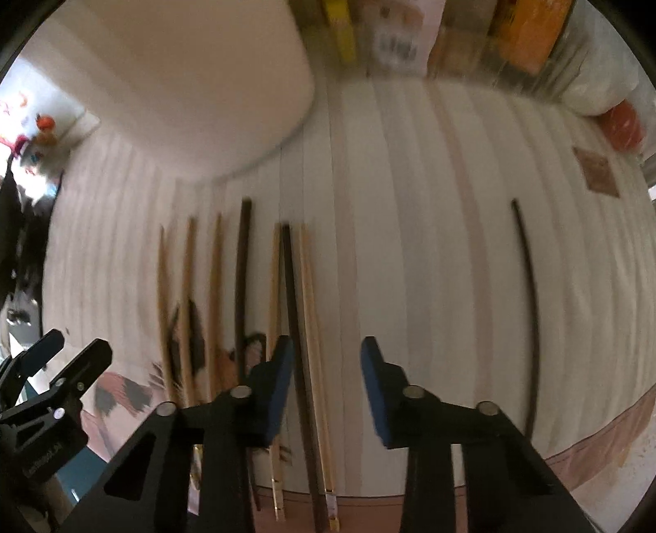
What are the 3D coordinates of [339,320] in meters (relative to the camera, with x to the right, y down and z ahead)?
(0.006, 0.030, 0.141)

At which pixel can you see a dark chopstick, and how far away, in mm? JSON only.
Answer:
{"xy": [292, 307], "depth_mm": 147}

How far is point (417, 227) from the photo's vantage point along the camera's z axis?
14.2cm

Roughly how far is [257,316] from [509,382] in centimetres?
16.4

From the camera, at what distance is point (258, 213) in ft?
0.53

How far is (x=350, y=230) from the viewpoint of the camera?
0.15m

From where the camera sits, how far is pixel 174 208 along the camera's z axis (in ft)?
0.59

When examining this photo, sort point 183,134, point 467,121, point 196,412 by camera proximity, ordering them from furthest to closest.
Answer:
point 467,121
point 183,134
point 196,412

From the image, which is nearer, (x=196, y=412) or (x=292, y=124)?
(x=196, y=412)

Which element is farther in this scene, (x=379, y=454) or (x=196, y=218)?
(x=196, y=218)

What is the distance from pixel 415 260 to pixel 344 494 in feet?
0.53

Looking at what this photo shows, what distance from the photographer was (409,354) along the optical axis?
0.13 meters

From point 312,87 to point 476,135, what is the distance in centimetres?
12.4

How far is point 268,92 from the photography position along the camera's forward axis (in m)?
0.12

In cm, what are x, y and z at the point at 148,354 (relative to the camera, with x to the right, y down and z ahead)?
(-14.8, 7.0, 16.2)

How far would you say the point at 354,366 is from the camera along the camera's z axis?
0.442ft

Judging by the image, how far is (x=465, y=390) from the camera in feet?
0.39
